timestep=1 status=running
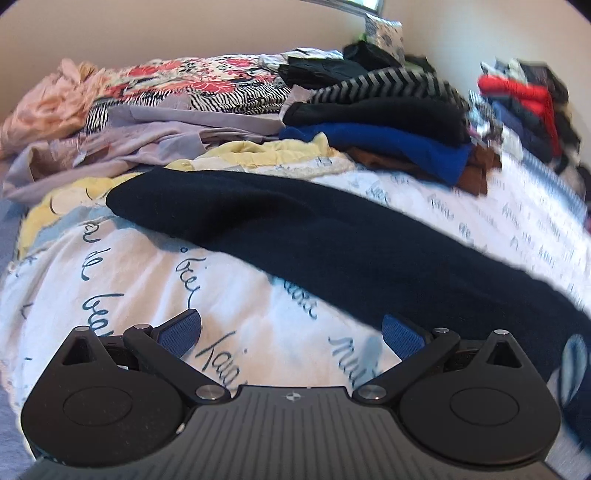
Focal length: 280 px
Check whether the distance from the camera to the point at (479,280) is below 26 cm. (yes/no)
Yes

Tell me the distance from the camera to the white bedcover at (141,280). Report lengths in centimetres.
14.4 cm

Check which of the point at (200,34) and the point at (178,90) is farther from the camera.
The point at (200,34)

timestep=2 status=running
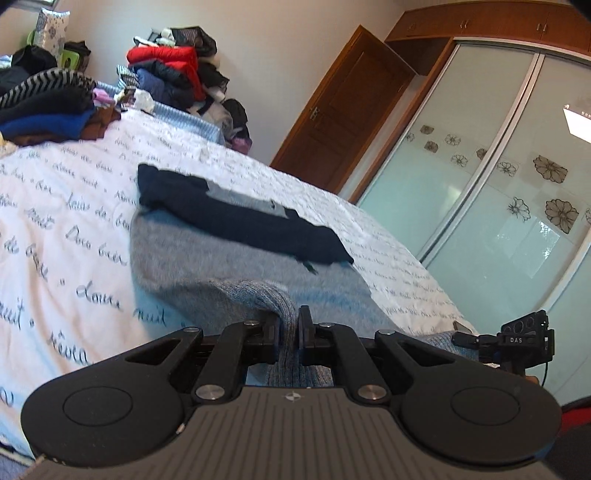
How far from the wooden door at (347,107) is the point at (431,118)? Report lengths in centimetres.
129.1 cm

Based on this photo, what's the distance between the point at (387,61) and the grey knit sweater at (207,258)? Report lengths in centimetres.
317.7 cm

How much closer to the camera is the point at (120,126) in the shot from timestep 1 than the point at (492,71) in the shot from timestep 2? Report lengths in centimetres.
78.7 cm

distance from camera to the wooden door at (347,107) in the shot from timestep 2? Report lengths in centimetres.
265.5 cm

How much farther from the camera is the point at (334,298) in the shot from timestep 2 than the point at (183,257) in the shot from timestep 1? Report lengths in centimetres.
24.2 cm

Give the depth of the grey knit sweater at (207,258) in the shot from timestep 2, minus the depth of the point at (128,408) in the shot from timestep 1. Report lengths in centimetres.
29.4 cm

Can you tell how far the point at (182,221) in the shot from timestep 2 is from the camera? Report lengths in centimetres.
38.0 cm

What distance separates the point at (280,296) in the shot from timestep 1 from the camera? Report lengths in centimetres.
17.0 cm

